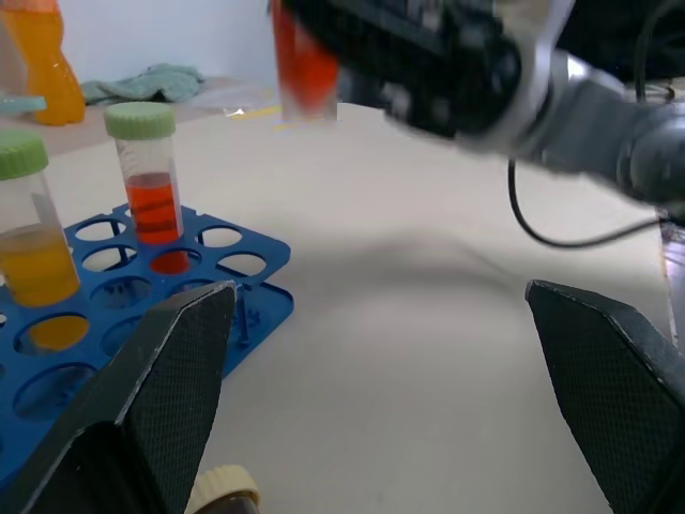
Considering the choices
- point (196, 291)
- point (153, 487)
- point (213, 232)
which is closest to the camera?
point (153, 487)

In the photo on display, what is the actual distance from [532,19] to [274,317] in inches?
8.09

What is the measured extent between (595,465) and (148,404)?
2.99 inches

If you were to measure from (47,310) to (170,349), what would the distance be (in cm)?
17.0

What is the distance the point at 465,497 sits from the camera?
0.17 meters

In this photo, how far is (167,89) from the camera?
695mm

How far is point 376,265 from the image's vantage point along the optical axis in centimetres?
32.0

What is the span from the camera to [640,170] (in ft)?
0.73

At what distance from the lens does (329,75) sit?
0.17 metres

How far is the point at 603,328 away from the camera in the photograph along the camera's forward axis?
73 millimetres

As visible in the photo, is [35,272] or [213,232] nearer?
[35,272]

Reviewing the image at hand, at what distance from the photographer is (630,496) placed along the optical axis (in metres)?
0.07

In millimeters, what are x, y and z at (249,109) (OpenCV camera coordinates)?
(-155, -246, 701)

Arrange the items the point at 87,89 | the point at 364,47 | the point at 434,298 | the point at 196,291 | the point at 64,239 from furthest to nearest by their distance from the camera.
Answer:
the point at 87,89, the point at 434,298, the point at 64,239, the point at 364,47, the point at 196,291

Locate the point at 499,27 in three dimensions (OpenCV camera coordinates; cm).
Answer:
(7.1, -10.4, 18.9)

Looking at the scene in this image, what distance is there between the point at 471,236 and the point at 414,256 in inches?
2.55

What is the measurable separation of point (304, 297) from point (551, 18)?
0.20m

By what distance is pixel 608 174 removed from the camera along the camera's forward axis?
0.759 feet

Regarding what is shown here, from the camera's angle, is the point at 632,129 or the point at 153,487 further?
the point at 632,129

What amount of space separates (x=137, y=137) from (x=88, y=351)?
108 mm

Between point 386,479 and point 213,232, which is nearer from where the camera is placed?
point 386,479

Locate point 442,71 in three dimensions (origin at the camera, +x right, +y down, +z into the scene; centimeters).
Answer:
(4.3, -8.1, 18.4)

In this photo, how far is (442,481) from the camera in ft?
0.59
